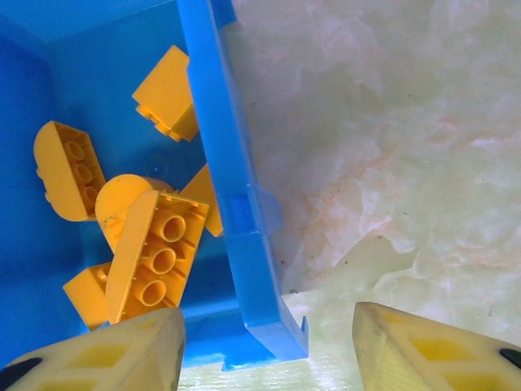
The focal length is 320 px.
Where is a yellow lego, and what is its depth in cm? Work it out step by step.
Position in the image: (156, 250)
Edge pixels: (116, 250), (188, 272)
Span in the image = √((188 − 116)² + (272 − 250)²) = 75 px
Physical span ≈ 3.5 cm
Depth = focal length × physical span / span in the image = 320 × 3.5 / 75 = 14.9 cm
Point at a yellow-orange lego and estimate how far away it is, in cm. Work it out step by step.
Position in the image: (69, 170)
Edge pixels: (50, 121), (87, 220)
Span in the image = √((87 − 50)² + (220 − 121)²) = 106 px
Physical span ≈ 6.4 cm
Depth = focal length × physical span / span in the image = 320 × 6.4 / 106 = 19.3 cm
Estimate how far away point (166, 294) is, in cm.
15.4
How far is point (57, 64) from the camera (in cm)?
22.4
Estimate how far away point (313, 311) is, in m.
0.194
